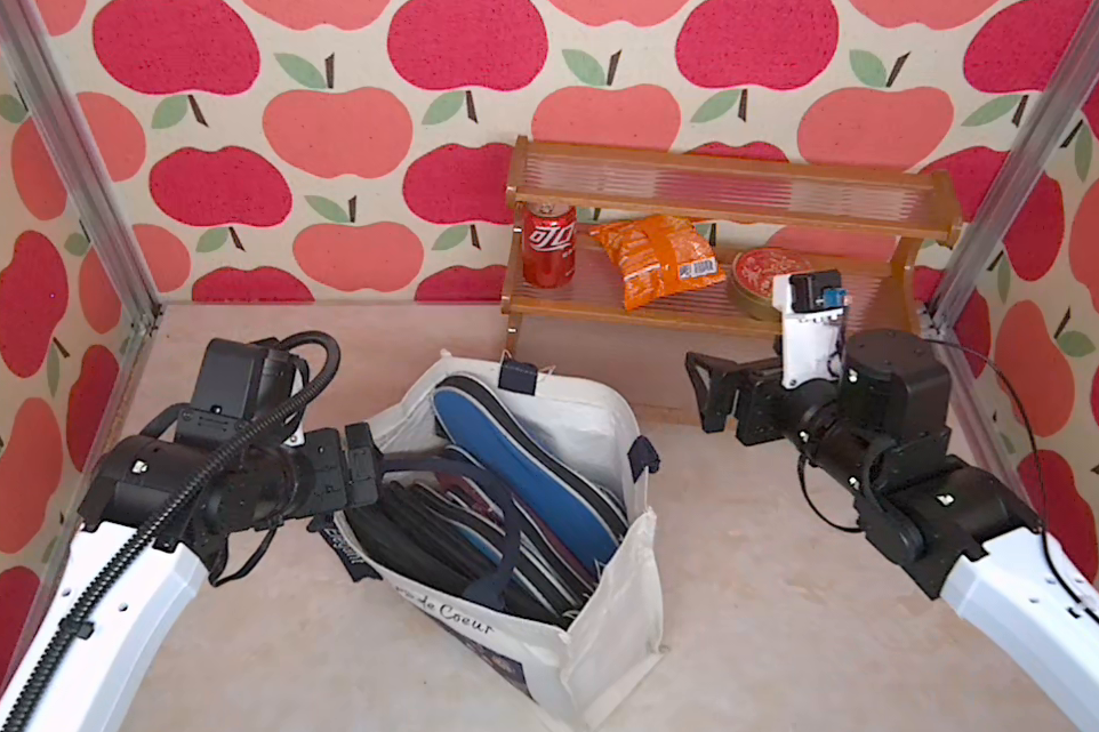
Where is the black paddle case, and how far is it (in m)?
(433, 544), 0.789 m
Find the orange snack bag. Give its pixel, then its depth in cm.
(657, 258), 100.6 cm
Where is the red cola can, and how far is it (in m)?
(548, 227), 0.960 m
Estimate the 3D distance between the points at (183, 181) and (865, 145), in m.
0.890
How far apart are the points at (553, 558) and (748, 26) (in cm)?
64.2
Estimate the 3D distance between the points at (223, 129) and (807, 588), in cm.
89.3
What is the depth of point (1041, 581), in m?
0.500
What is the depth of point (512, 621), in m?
0.664
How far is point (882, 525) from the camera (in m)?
0.560
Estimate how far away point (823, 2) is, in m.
0.938
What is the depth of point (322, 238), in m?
1.179
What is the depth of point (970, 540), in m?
0.526
